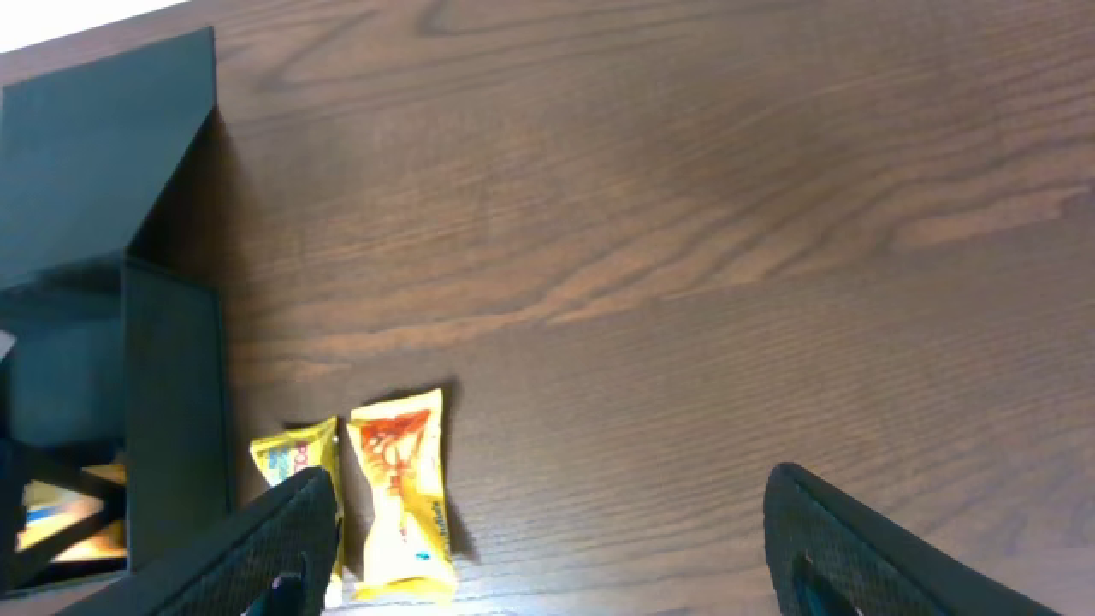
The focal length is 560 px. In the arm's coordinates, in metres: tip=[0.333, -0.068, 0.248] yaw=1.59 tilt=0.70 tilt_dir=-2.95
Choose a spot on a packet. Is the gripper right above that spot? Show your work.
Packet: pixel (394, 426)
Spot straight below the gripper: (604, 469)
Error right in the picture ~ -0.128 m
Error up in the picture ~ 0.023 m
Picture right, in the arm's axes = (cos(yaw), sin(yaw)) = (cos(1.59), sin(1.59)) = (-0.019, 1.000)
Picture up, in the arm's axes = (-sin(yaw), cos(yaw)) = (-1.000, -0.019)
Move = error right * picture right + error up * picture up = -0.128 * (-0.019, 1.000) + 0.023 * (-1.000, -0.019) = (-0.021, -0.128) m
Target = tip + move = (0.333, -0.068) + (-0.021, -0.128) = (0.312, -0.196) m
Distance to move = sqrt((-0.021)**2 + (-0.128)**2) = 0.130 m
Lined up (within 0.02 m)? 0.130 >= 0.02, so no
